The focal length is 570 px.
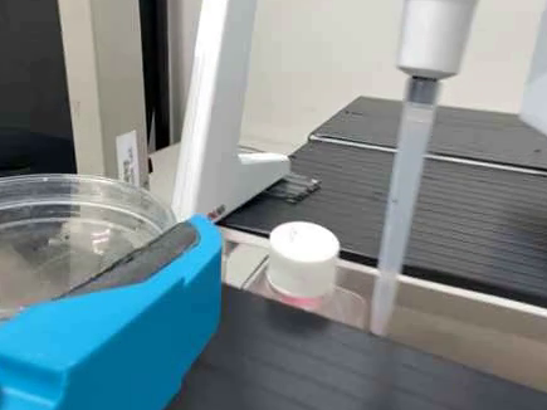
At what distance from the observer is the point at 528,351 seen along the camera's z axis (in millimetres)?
289

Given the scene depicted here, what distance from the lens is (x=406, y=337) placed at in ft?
1.009

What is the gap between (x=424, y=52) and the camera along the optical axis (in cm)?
27.1

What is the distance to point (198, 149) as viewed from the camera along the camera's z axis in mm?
361

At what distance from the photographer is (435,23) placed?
0.265m

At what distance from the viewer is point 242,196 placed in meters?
0.412

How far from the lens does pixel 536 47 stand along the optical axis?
1.641ft

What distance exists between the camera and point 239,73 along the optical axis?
0.371 metres

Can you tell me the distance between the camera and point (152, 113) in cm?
131.0
